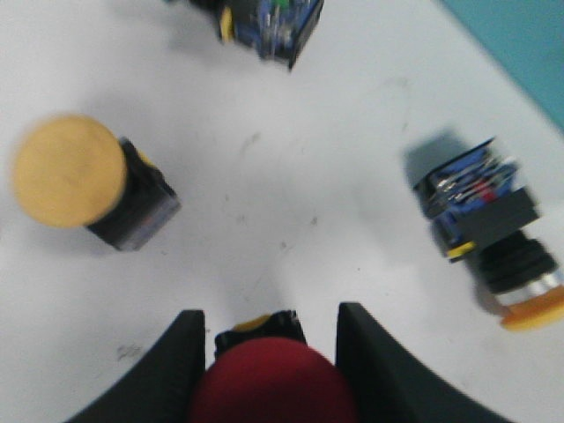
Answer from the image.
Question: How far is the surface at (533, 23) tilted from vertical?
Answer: 5 deg

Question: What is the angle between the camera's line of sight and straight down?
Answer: 7 deg

